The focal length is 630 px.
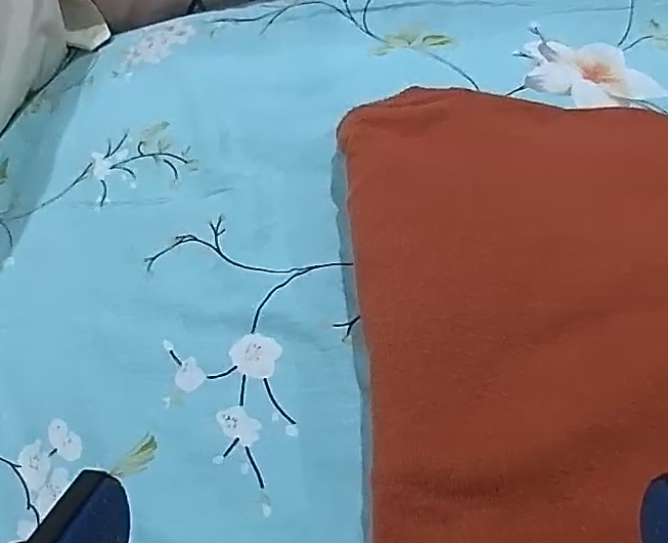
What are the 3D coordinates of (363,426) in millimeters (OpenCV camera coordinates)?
(13, 68, 273)

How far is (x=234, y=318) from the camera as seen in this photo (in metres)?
0.336

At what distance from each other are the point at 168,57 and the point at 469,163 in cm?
32.6

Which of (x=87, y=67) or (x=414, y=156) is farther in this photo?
(x=87, y=67)

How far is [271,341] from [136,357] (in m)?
0.076

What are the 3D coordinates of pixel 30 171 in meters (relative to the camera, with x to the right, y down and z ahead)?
(-0.253, -0.084, 0.477)

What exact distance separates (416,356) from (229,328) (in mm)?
117

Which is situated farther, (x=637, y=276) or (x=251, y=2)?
(x=251, y=2)

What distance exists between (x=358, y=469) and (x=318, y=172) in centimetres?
21.1

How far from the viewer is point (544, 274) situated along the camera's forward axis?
0.902ft

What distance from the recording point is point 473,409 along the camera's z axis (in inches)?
9.20

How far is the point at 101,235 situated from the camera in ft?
1.343

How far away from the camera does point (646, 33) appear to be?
468mm

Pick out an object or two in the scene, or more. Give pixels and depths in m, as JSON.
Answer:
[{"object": "light blue floral bedsheet", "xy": [214, 179], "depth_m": 0.425}, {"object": "orange-brown garment", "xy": [590, 324], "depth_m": 0.250}]

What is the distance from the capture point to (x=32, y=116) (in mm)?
536

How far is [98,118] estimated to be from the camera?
50.0 centimetres

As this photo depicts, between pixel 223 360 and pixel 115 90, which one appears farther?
pixel 115 90

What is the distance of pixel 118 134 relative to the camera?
48.0 cm
